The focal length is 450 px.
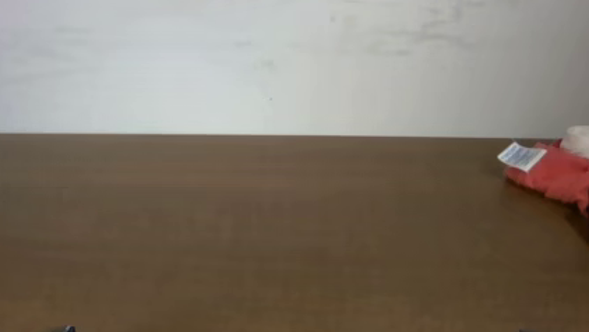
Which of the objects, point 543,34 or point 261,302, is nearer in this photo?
point 261,302

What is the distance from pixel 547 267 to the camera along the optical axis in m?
0.378

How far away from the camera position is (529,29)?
550 mm

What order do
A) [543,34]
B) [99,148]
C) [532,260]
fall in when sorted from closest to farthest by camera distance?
[532,260], [543,34], [99,148]

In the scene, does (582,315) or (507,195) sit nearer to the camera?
(582,315)

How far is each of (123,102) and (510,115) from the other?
52.2 centimetres

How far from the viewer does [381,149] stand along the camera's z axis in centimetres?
58.5

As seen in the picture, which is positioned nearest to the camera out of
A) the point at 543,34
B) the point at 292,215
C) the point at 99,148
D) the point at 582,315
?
the point at 582,315

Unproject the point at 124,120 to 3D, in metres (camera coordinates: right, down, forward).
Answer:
(-0.240, -0.064, 0.643)

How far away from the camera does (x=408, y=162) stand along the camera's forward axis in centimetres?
55.5

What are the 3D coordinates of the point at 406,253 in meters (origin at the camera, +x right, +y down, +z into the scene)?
(0.099, 0.077, 0.399)

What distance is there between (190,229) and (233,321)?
0.132 metres

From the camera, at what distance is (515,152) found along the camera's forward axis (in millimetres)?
503

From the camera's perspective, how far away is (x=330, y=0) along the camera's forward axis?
551mm

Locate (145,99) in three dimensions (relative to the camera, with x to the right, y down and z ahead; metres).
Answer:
(-0.205, -0.091, 0.626)

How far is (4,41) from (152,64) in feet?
0.654

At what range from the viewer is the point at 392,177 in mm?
520

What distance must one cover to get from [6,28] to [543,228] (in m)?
0.678

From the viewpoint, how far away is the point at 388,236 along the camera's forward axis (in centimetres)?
42.0

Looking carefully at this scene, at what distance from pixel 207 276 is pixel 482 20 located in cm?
43.6

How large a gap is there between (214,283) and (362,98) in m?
0.338

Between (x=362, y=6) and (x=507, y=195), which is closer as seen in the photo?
(x=507, y=195)

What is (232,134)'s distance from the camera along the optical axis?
0.641m
